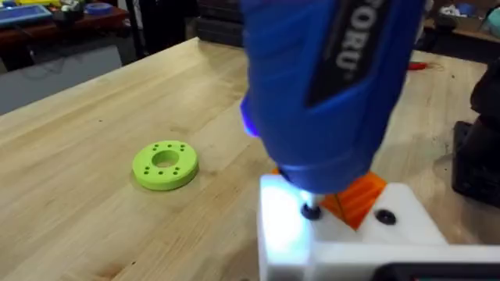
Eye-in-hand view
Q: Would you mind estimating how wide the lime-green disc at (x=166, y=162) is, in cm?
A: Approximately 9 centimeters.
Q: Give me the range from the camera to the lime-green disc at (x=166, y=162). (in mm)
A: 416 millimeters, roughly.
